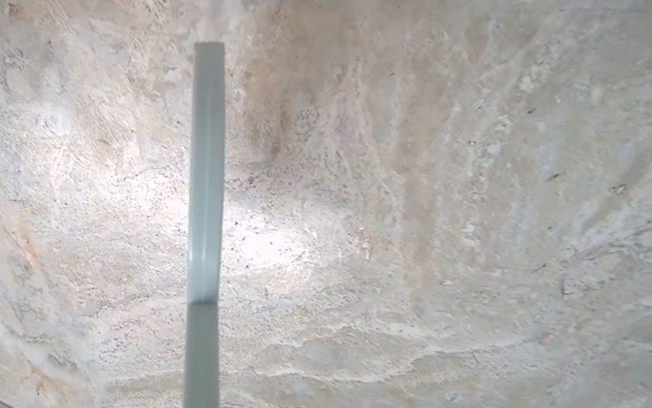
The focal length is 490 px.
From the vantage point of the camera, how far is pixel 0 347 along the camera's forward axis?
0.928 feet

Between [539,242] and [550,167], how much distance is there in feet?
0.103

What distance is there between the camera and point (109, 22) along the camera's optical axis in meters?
0.211

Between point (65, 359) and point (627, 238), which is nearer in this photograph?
point (627, 238)

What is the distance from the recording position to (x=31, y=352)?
0.926 ft

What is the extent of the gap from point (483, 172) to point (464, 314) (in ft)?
0.217

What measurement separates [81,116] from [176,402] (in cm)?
17.4

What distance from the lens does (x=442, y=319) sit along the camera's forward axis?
25.8 centimetres

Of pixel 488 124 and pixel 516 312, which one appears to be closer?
pixel 488 124

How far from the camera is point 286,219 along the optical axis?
24.3cm

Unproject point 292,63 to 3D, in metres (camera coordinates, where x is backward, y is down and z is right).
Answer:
(-0.217, -0.056, -0.017)

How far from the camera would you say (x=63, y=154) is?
233mm

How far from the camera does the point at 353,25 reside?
0.212 m

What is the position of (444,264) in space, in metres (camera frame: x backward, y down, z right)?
(-0.248, 0.027, 0.050)

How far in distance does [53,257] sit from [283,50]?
0.565 ft

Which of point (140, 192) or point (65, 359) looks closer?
point (140, 192)

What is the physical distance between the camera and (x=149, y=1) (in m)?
0.208

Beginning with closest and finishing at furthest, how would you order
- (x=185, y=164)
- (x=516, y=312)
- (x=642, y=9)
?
(x=642, y=9) → (x=185, y=164) → (x=516, y=312)

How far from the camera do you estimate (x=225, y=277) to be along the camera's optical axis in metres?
0.255

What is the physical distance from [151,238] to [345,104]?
0.119 metres

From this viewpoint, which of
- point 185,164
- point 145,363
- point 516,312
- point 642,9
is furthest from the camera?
point 145,363

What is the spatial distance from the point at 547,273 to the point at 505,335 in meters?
0.034

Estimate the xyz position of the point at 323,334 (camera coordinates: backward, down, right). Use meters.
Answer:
(-0.265, 0.066, -0.004)
